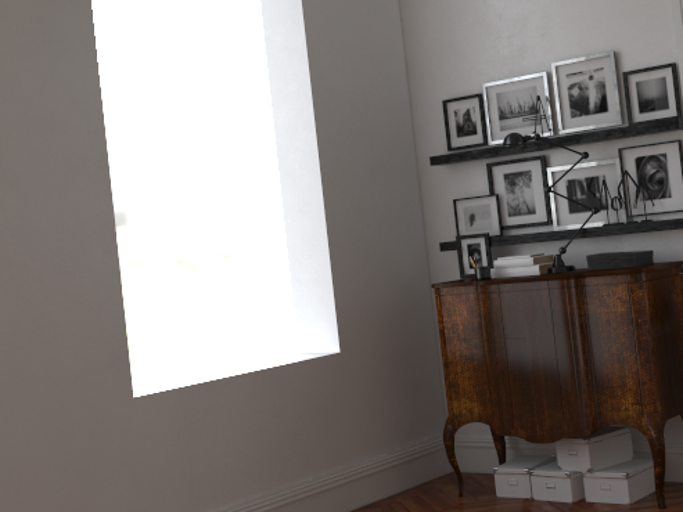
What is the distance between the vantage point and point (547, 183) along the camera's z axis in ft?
23.8

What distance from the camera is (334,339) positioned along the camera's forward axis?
7.00 metres

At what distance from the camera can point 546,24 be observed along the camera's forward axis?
722 centimetres

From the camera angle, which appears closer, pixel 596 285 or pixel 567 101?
pixel 596 285

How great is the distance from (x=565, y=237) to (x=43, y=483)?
3.32 m

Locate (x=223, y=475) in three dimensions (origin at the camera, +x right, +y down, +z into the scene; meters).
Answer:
(-0.59, 1.09, 6.12)

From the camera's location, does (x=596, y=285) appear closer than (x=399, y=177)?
Yes

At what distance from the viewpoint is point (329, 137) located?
7.07 m

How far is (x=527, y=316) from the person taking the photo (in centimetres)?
665

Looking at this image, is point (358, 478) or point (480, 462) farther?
point (480, 462)

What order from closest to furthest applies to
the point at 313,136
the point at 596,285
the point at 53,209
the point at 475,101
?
the point at 53,209 < the point at 596,285 < the point at 313,136 < the point at 475,101

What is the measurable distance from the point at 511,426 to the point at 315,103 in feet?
6.84

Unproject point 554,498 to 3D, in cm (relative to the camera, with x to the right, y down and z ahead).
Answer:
(112, 129, 675)

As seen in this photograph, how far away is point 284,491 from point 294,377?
609 millimetres

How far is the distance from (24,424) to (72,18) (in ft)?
6.11

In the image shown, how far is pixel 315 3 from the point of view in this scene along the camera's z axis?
23.2ft

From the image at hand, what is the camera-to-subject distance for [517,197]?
7.37 metres

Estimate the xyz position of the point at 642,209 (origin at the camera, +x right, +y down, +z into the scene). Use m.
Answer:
(1.63, -0.26, 6.94)

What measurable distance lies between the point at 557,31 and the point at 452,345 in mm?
1898

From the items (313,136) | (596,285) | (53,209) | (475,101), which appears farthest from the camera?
(475,101)

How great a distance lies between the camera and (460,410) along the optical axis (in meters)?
6.99

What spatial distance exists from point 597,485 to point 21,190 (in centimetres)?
340

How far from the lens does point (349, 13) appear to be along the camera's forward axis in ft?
24.1
